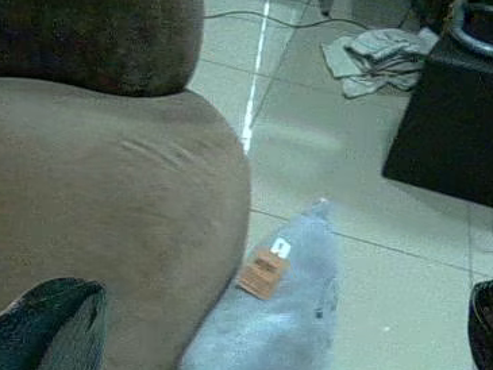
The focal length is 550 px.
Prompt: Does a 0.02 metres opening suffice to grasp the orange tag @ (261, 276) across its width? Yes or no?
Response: no

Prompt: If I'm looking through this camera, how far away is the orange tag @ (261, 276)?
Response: 54 centimetres

